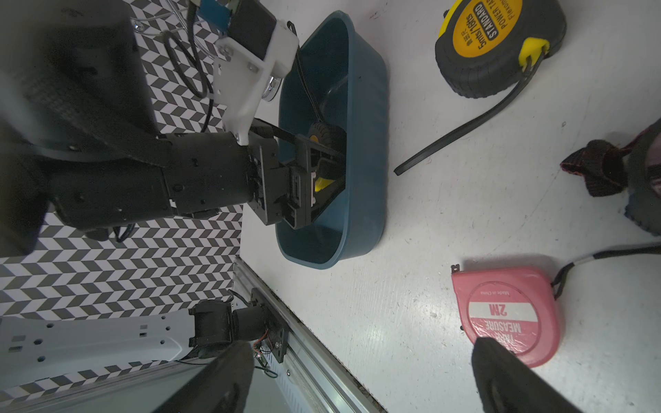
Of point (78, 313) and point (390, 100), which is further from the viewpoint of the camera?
point (78, 313)

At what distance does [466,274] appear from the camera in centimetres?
16.6

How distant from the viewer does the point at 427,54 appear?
0.214 meters

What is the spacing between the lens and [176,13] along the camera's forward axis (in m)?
0.533

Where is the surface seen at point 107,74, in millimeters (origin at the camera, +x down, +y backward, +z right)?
(-65, -116, -118)

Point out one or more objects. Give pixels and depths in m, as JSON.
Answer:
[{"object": "pink tape measure", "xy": [508, 314], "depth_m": 0.145}]

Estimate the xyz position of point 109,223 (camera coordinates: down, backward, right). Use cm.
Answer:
(0.6, -15.2, -15.3)

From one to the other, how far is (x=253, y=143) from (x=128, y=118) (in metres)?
0.073

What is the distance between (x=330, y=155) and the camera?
216 millimetres

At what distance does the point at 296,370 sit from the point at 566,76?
1.447 ft

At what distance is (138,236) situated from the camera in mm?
572

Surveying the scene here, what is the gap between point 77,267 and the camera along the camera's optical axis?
1.694ft

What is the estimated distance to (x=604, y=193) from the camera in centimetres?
12.4

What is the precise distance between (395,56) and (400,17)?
3.7 centimetres

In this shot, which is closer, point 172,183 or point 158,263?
point 172,183

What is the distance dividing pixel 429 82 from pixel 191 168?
21.2cm

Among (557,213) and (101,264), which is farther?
(101,264)

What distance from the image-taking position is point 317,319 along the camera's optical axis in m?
0.337
